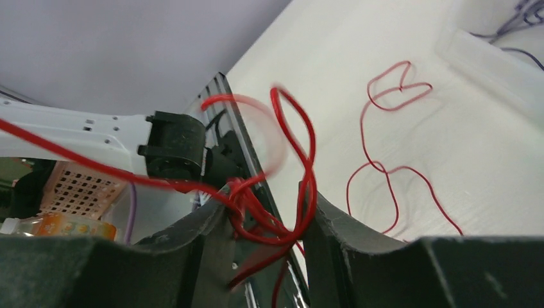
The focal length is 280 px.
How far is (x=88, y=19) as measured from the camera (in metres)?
0.509

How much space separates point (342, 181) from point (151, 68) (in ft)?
1.627

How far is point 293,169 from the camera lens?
37.1 cm

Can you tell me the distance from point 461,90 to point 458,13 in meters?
0.069

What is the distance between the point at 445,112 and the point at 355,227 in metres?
0.240

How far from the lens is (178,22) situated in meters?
0.556

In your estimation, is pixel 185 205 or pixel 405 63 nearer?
pixel 405 63

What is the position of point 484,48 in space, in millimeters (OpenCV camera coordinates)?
(173, -86, 222)

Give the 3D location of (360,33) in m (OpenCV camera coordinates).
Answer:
(0.126, -0.171, 0.388)

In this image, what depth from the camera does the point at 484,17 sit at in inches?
9.65

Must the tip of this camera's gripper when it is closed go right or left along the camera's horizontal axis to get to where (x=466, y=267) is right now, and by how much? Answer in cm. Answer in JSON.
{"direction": "right", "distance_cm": 2.4}

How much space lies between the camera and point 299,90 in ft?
1.402

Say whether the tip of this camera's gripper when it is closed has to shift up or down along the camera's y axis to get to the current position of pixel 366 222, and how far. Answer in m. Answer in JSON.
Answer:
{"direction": "down", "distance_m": 0.051}

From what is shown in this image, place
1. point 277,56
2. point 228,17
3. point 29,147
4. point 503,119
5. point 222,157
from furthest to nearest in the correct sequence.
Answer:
1. point 228,17
2. point 277,56
3. point 222,157
4. point 29,147
5. point 503,119

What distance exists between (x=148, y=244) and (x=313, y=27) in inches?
18.81

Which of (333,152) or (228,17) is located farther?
(228,17)

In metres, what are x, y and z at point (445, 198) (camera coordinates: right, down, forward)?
(0.152, 0.038, 0.238)

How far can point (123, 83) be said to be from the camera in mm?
603

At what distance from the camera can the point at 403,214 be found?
257 mm

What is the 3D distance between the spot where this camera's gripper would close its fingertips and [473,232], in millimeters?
180

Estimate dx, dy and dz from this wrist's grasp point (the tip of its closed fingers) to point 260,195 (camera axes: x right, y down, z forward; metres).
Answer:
(-0.012, 0.040, 0.243)

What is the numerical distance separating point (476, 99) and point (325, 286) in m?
0.262

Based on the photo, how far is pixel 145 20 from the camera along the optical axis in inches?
21.17

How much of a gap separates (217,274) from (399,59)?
328 mm

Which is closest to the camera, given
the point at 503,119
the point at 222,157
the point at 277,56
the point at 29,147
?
the point at 503,119

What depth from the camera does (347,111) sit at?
34.8cm

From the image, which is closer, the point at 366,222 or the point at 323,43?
the point at 366,222
